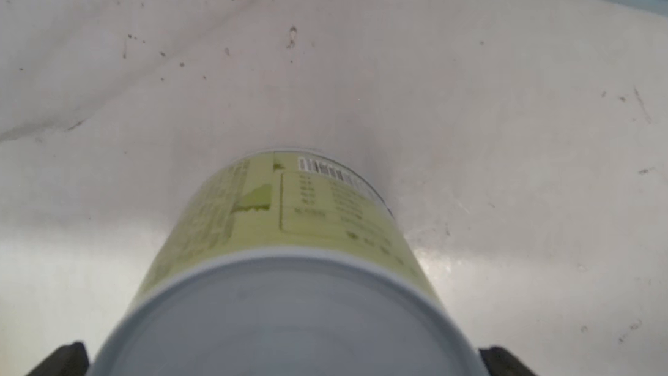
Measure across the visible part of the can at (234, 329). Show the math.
True size ≈ 5.7 cm
Opposite edges: (114, 329), (458, 329)
Apparent size = 458 − 114 = 344 px
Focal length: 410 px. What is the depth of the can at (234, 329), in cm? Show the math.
Depth = focal length × true size ÷ apparent size = 410 × 5.7 ÷ 344 = 6.8 cm
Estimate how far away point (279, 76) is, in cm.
11.9
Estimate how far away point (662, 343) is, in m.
0.139
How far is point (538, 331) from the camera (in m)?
0.138
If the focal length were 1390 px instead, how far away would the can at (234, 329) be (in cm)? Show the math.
Depth = focal length × true size ÷ apparent size = 1390 × 5.7 ÷ 344 = 23.0 cm
